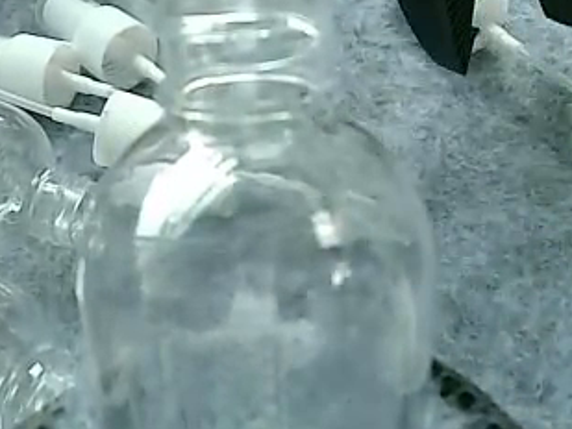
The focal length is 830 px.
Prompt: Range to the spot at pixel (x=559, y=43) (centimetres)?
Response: The camera is 29.7 centimetres from the spot at pixel (x=559, y=43).

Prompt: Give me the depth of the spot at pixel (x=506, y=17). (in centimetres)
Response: It's 30.4 centimetres away.

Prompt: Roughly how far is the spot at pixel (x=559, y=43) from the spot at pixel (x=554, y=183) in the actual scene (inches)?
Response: Approximately 2.5 inches.

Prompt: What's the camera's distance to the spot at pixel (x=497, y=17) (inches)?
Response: I'd say 11.6 inches.

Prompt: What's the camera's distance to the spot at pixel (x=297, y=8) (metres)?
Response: The camera is 0.297 metres from the spot at pixel (x=297, y=8).

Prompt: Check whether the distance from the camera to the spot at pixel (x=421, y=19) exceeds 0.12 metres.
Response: Yes

